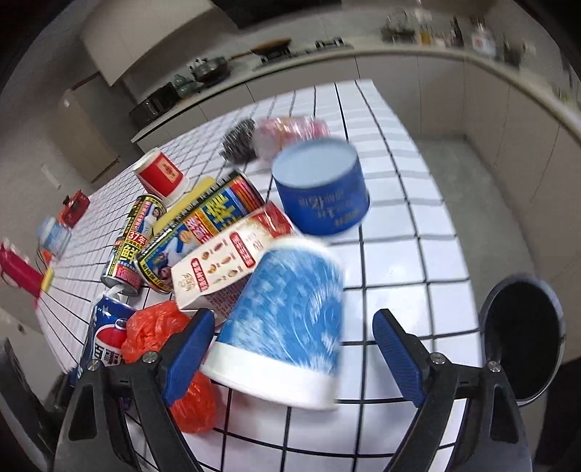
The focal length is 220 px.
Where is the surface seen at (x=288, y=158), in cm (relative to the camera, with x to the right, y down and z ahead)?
(-0.3, -7.4, 16.9)

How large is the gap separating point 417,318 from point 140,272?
21.7 cm

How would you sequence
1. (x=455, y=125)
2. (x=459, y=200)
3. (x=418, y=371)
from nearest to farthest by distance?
(x=418, y=371)
(x=459, y=200)
(x=455, y=125)

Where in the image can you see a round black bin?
(523,337)

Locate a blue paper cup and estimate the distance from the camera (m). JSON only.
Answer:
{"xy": [286, 326], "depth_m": 0.087}

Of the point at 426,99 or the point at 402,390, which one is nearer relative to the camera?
the point at 402,390

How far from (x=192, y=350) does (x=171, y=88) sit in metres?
2.456

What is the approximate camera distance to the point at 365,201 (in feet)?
0.559

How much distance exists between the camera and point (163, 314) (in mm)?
134

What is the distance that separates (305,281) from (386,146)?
0.209m

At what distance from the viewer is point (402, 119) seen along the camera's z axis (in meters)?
1.336

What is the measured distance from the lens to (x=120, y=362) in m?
0.127

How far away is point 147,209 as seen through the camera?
238 millimetres

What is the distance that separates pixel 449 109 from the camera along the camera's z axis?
3.683ft

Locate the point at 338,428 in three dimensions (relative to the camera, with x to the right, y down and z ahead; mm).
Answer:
(28, 107, 101)

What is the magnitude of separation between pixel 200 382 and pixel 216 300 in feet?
0.194

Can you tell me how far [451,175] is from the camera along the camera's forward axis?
118.5 centimetres

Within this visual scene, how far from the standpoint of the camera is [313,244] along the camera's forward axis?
0.117m

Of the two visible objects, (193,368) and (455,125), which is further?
(455,125)
